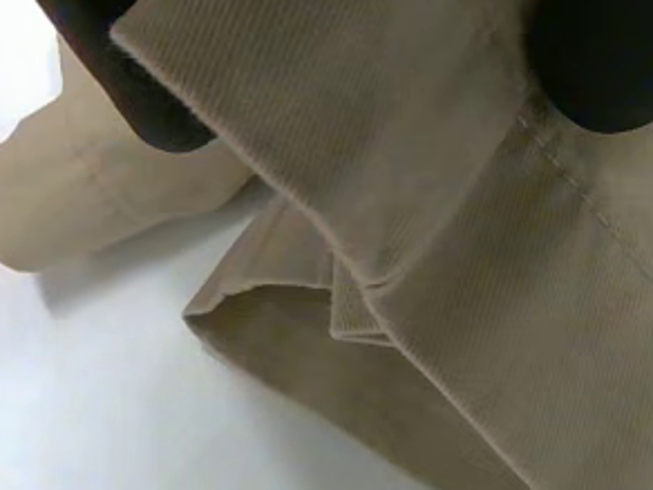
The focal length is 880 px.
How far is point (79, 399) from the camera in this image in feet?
0.761

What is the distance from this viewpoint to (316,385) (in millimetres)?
206

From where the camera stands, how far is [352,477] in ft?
0.630

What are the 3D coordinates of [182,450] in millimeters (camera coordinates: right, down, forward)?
(-33, 47, 212)

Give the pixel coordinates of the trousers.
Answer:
[410, 164]

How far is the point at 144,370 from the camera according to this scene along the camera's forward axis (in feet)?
0.747

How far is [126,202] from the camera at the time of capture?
22.8 cm

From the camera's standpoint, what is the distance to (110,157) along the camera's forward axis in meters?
0.223

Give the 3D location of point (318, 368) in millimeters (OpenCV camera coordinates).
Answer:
(-1, 28, 208)

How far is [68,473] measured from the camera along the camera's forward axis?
222mm

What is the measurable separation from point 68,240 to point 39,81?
4.57 inches

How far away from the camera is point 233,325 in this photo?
0.222 metres

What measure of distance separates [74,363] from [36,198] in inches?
1.76

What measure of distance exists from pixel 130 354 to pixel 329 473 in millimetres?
67
